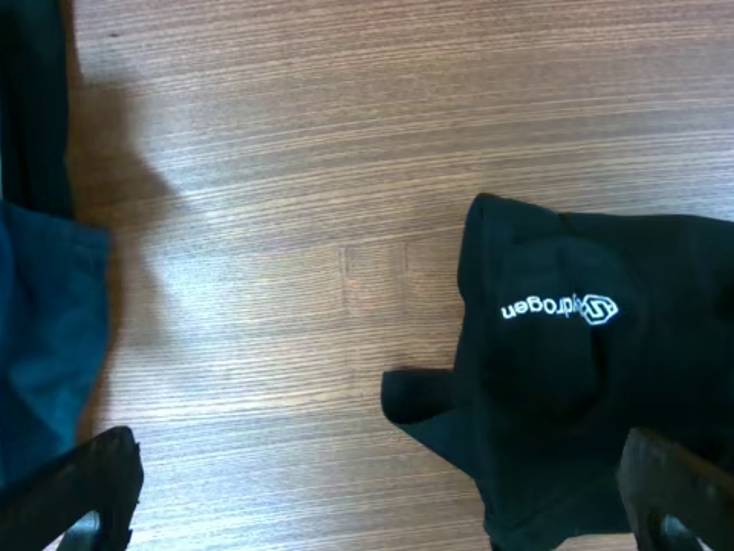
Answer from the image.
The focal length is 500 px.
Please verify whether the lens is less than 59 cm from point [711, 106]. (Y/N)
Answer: Y
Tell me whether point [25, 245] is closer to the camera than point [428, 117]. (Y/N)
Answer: Y
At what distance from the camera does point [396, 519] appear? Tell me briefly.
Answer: Somewhere near 31.5 cm.
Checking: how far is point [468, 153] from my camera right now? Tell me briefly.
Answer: Around 29.4 cm.
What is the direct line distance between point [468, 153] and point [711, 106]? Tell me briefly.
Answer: 15.0 cm or so.
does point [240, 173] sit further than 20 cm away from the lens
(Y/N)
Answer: Y
